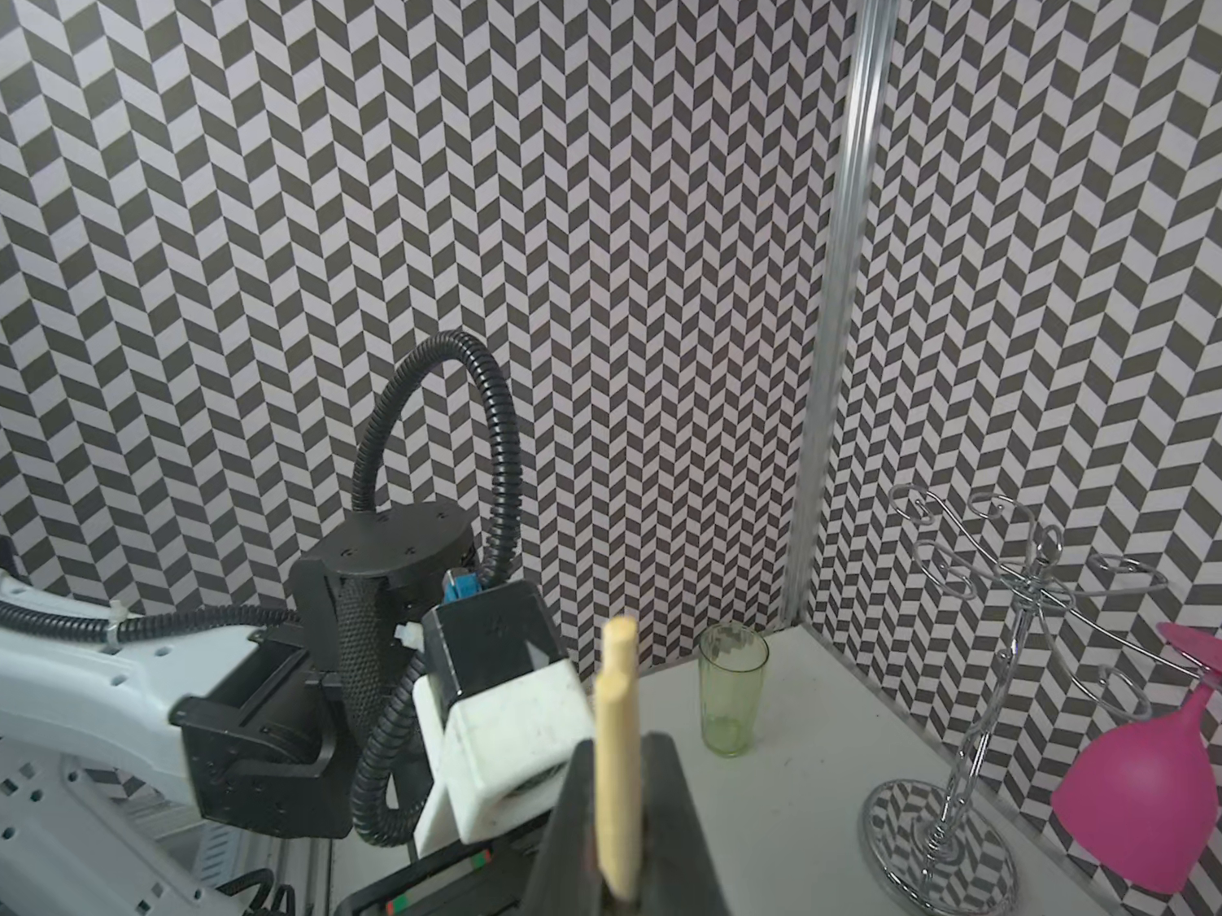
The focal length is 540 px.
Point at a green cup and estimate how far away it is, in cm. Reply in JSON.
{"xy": [732, 650], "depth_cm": 70.6}
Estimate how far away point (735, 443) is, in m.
0.768
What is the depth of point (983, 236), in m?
0.555
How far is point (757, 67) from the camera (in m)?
0.606
